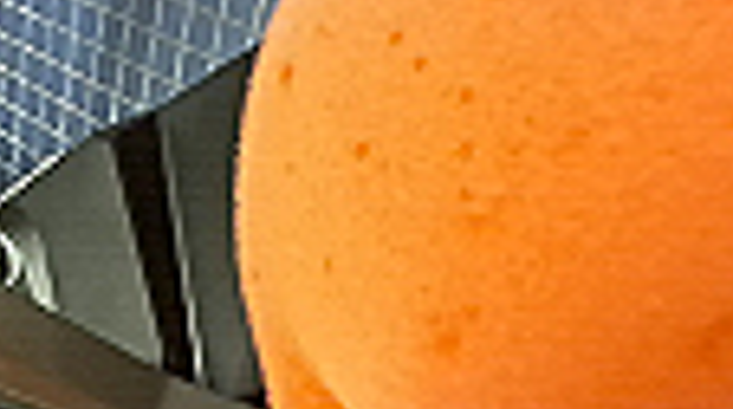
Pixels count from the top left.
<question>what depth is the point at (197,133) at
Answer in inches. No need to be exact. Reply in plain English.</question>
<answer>In camera coordinates, the point at (197,133) has a depth of 18in.</answer>
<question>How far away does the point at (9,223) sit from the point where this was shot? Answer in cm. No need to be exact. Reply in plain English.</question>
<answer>Looking through the camera, the point at (9,223) is about 49cm away.</answer>
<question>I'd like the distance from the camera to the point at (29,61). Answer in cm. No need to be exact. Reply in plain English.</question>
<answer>Measured from the camera, the point at (29,61) is 88cm away.</answer>
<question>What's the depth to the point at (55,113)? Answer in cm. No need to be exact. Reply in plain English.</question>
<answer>The estimated depth of the point at (55,113) from the camera is 87cm.</answer>
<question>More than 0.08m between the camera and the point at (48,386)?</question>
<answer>Yep</answer>
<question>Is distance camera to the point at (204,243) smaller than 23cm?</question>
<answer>Nope</answer>
